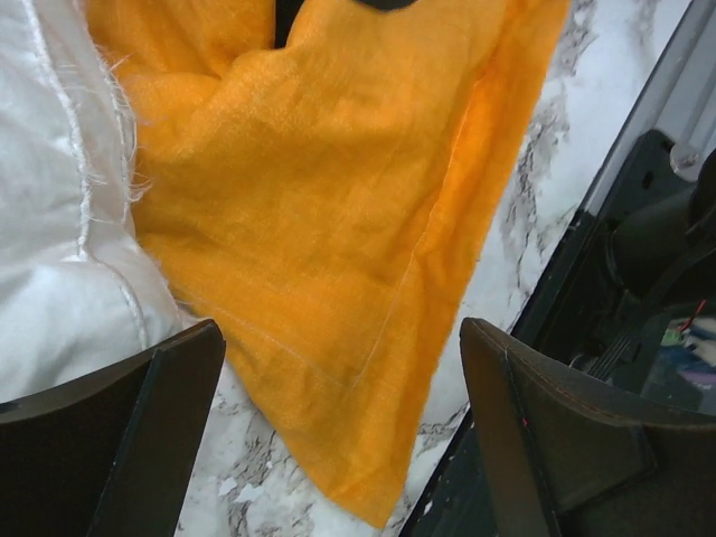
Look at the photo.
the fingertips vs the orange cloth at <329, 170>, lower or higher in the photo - lower
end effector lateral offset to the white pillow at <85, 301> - 2.4 inches left
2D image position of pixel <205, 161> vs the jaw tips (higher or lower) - higher
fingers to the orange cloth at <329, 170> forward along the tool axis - 3.5 inches
